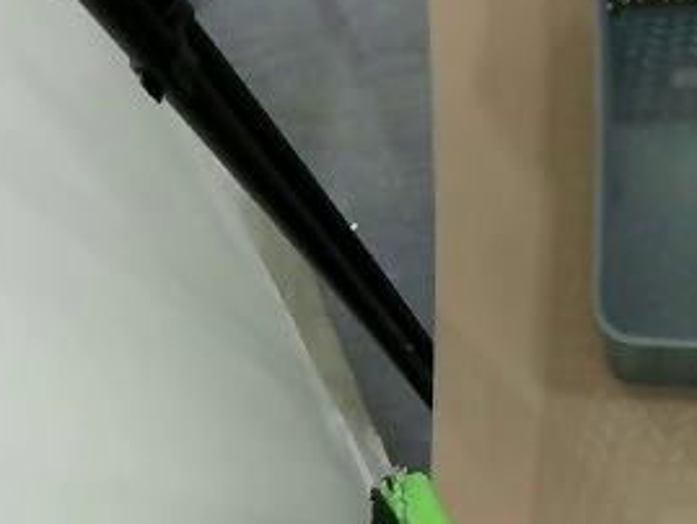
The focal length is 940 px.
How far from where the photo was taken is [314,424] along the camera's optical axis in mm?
1355

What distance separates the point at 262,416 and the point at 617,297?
2.004 ft

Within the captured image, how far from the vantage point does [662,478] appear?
569mm

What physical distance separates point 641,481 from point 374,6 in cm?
139.7

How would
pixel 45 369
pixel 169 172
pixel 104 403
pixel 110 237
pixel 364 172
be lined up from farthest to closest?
pixel 364 172, pixel 169 172, pixel 110 237, pixel 104 403, pixel 45 369

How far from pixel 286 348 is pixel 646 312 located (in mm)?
895

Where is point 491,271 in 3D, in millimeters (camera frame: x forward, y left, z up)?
(643, -99, -6)

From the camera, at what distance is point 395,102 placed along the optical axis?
5.650 feet

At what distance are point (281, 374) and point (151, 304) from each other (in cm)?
39.8

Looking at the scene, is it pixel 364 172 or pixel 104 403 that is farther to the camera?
pixel 364 172

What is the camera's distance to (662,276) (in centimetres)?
60.7

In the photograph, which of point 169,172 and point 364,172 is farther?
point 364,172

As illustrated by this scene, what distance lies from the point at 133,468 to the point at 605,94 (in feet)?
1.492

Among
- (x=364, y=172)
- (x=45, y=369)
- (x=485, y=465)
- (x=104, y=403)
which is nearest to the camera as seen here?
(x=485, y=465)

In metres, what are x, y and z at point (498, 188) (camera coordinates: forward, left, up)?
(0.662, -0.108, 0.051)

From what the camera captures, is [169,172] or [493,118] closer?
[493,118]

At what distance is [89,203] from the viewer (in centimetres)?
94.8

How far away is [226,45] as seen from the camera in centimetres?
187.9

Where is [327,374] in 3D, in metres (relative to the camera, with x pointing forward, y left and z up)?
(1.563, 0.032, -0.187)

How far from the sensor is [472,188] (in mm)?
667

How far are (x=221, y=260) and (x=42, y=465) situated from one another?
791 millimetres

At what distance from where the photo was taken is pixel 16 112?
2.901 feet

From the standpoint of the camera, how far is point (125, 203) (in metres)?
1.069
